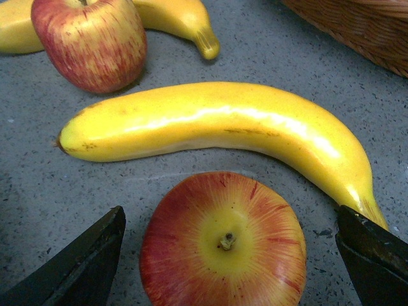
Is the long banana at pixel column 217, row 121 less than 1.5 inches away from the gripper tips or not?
No.
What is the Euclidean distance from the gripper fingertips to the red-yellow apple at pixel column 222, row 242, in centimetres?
About 1.4 centimetres.
